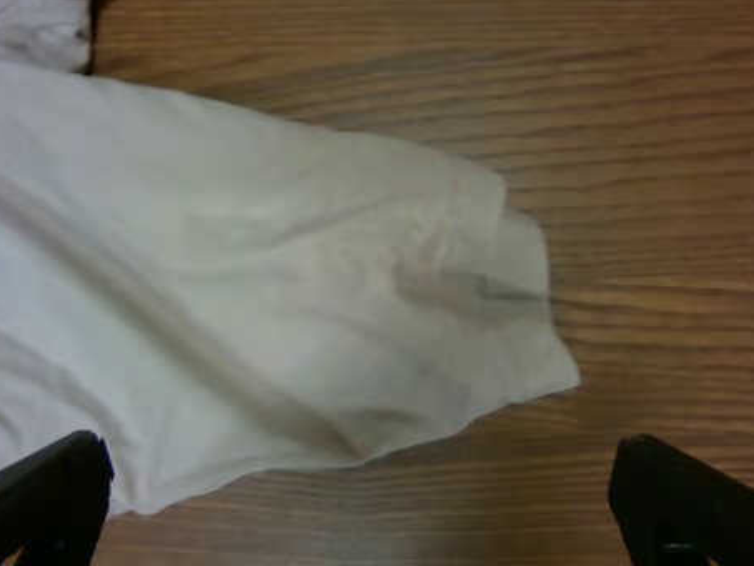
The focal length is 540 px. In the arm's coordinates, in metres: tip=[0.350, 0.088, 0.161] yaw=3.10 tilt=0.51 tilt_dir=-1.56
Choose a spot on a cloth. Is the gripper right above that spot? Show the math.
Cloth: pixel (162, 268)
Where the gripper would land: (371, 364)
Error right in the image: about -0.106 m
Error up in the image: about 0.048 m
Image right, in the arm's axes = (cos(yaw), sin(yaw)) = (cos(3.10), sin(3.10)) = (-0.999, 0.042)
Image up, in the arm's axes = (-sin(yaw), cos(yaw)) = (-0.042, -0.999)
Move = error right * image right + error up * image up = -0.106 * (-0.999, 0.042) + 0.048 * (-0.042, -0.999) = (0.104, -0.052) m
Goal = tip + move = (0.350, 0.088) + (0.104, -0.052) = (0.454, 0.036) m
Length of the move = sqrt(0.104^2 + (-0.052)^2) = 0.116 m
Lined up (within 0.02 m)? 0.116 >= 0.02, so no
